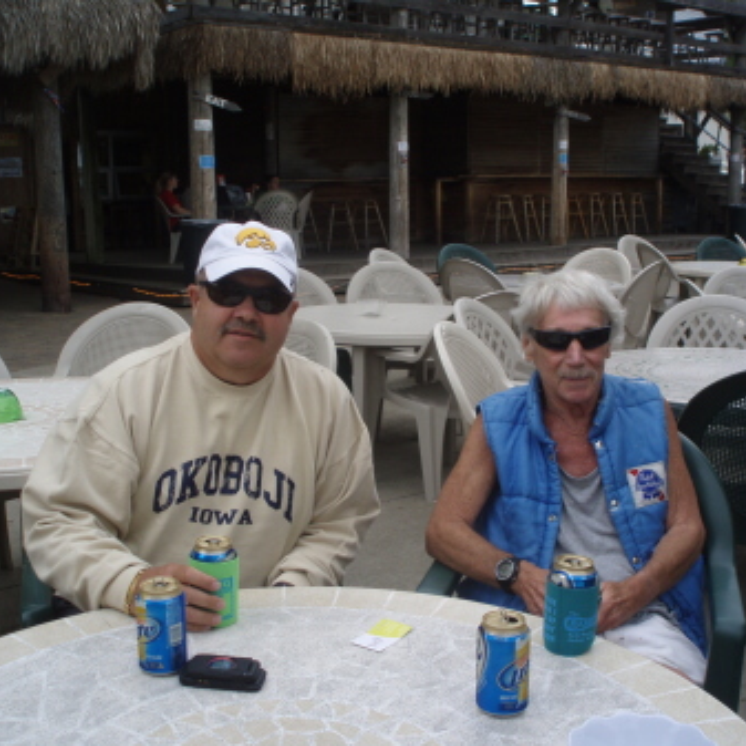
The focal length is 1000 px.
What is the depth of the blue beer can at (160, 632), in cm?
147.1
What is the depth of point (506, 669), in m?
1.375
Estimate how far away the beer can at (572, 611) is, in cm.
156.1
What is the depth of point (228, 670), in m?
1.464
